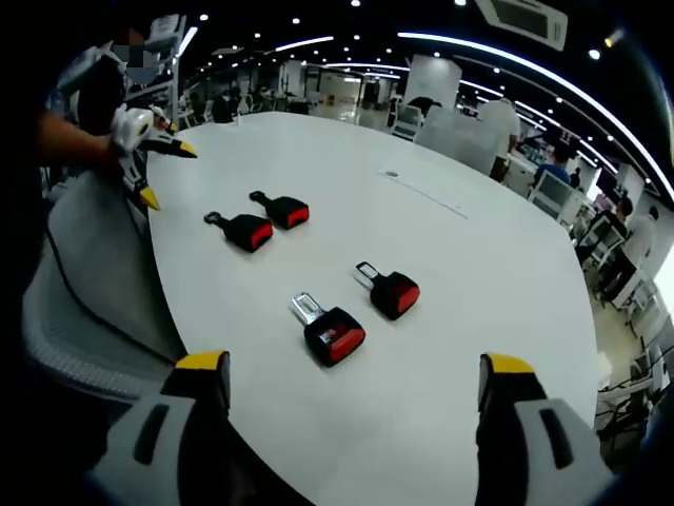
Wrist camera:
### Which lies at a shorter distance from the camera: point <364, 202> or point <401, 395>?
Point <401, 395>

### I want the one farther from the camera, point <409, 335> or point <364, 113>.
Point <364, 113>

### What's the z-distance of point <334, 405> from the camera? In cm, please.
Around 17.1 centimetres

